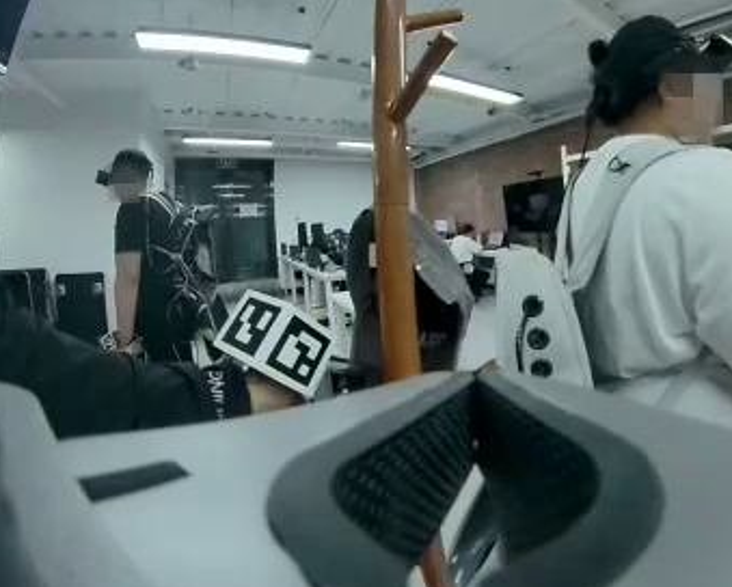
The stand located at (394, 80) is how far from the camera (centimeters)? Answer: It's 25.0 cm away.
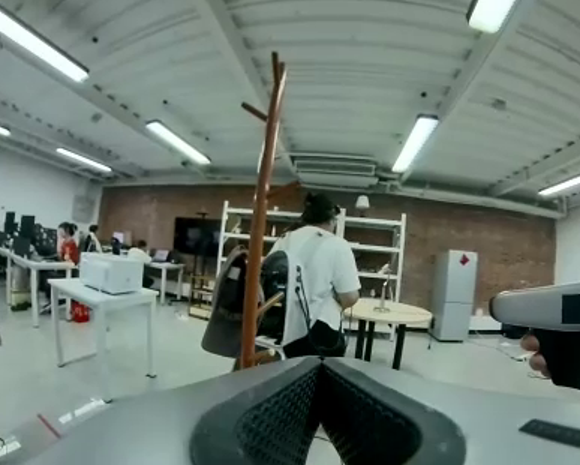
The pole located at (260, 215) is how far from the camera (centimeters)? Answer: It's 52.0 cm away.
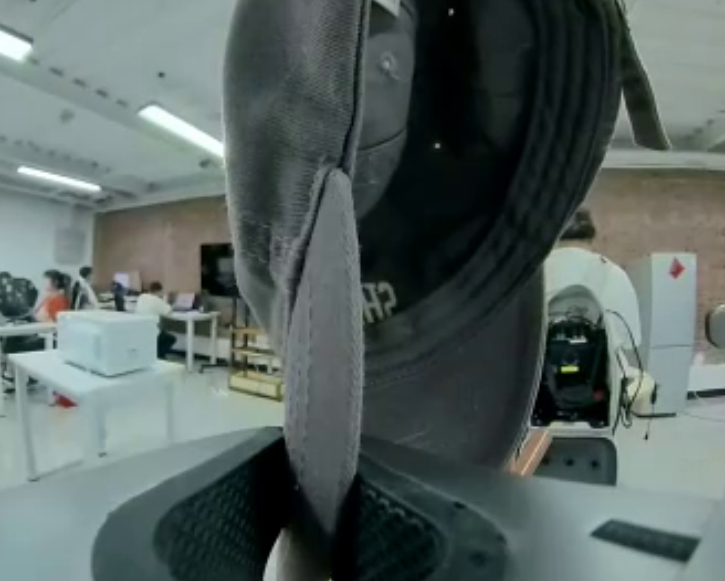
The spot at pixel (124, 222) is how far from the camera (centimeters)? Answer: It's 428.7 cm away.
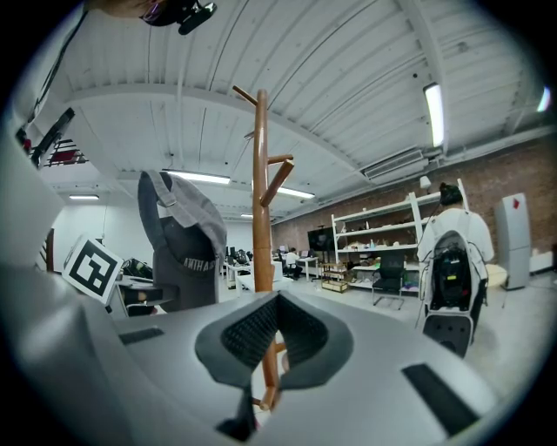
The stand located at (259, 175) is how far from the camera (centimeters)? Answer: It's 24.5 cm away.
